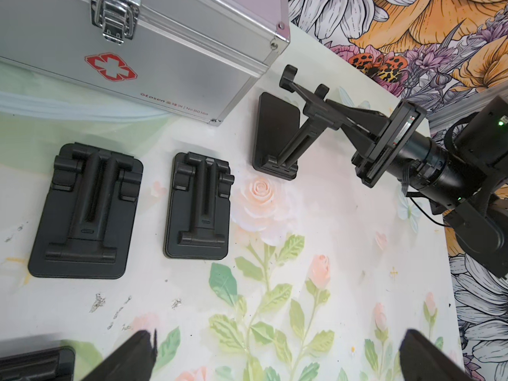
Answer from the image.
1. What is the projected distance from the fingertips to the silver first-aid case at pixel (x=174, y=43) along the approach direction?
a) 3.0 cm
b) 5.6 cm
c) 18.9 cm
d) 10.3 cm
c
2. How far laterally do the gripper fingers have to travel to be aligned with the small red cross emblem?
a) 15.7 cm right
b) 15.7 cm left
b
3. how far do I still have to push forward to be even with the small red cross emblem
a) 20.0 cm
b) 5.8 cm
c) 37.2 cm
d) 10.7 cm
a
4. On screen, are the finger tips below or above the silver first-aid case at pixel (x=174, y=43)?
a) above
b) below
b
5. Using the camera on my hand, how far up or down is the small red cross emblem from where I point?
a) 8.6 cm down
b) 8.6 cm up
b
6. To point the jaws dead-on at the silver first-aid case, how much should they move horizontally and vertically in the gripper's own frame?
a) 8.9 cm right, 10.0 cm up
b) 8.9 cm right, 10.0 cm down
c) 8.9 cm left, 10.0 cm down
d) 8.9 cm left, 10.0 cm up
d
